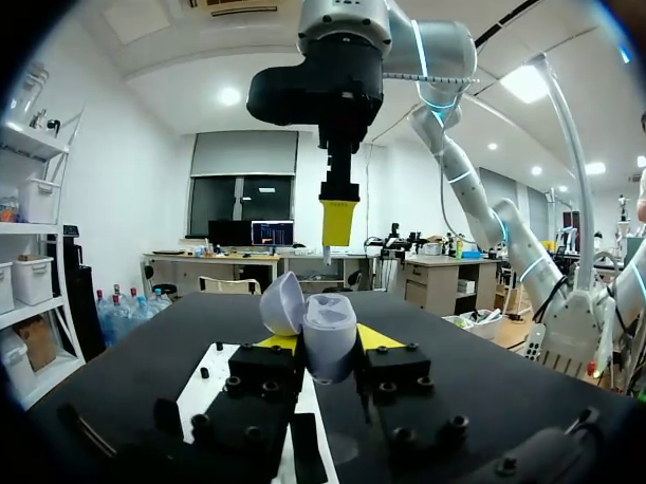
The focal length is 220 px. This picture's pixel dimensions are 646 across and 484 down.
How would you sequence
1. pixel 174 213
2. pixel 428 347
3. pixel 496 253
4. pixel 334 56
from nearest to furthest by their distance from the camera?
1. pixel 334 56
2. pixel 428 347
3. pixel 496 253
4. pixel 174 213

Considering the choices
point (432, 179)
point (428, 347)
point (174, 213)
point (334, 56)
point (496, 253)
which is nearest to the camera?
point (334, 56)

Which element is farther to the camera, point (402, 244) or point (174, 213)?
point (174, 213)

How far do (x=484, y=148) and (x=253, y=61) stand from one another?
10.871 feet

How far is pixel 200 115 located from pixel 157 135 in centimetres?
63.3

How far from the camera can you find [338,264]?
2.643 meters

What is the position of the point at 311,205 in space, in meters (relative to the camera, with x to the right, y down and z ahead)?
(-0.153, -0.477, 2.888)

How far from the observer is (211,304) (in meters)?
0.543

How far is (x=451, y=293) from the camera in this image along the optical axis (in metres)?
1.724

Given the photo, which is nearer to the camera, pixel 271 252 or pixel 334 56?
pixel 334 56

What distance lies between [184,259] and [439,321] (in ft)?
7.831

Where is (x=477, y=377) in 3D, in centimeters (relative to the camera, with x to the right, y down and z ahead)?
(21.1, 18.8, 20.8)

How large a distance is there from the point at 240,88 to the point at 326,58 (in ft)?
7.785

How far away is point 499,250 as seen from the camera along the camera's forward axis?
2015mm

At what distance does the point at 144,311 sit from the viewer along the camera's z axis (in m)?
1.173

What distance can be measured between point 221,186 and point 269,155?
31.20 inches

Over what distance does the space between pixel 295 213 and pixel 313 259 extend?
66.1 cm

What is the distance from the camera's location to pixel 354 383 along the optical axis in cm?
24.5

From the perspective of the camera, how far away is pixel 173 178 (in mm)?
2564

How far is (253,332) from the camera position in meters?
0.395

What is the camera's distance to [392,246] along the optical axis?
2002mm

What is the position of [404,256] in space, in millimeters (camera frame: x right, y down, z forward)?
(770, 135, 2010)
